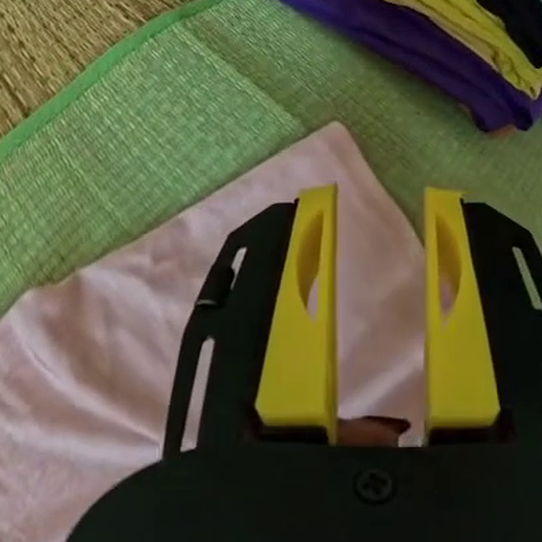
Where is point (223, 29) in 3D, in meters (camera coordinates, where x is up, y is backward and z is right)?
(0.203, -0.280, -0.052)

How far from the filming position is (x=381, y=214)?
0.27 meters

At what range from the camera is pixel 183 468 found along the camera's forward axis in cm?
6.0

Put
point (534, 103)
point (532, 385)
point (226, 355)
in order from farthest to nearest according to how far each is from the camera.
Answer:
point (534, 103) > point (226, 355) > point (532, 385)

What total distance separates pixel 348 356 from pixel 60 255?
0.22m

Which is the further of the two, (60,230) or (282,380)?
(60,230)

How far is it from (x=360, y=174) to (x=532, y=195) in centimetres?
17.5

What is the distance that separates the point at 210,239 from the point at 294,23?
20.7 centimetres

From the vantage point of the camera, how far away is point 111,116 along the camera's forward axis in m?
0.27

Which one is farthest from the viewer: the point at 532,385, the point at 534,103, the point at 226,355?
the point at 534,103

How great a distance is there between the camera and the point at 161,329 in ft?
0.80

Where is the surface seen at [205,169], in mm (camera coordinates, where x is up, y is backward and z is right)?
(72, -266, -50)

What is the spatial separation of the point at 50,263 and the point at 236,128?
169 millimetres

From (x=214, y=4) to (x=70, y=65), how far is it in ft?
0.45

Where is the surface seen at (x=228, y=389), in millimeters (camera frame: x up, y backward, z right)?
(-24, -75, -9)

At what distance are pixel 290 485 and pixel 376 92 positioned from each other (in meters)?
0.31

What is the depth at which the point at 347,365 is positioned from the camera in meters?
0.25

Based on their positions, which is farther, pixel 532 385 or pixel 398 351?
pixel 398 351

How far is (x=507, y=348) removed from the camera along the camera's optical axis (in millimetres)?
66

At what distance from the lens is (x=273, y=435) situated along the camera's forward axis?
0.231 feet

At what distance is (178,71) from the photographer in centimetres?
27.3

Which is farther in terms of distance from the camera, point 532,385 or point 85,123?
point 85,123

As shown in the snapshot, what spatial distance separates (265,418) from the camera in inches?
2.78
